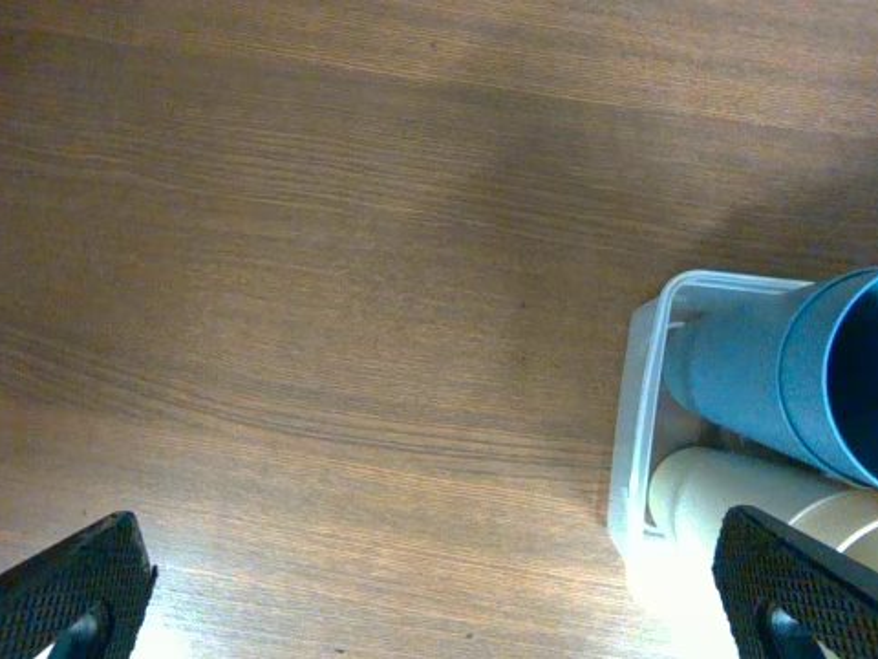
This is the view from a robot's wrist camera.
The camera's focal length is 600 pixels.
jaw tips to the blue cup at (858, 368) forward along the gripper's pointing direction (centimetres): 18.9
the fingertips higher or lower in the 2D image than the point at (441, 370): lower
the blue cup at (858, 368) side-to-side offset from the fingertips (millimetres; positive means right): 213
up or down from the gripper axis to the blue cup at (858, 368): down
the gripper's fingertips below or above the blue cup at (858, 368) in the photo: below
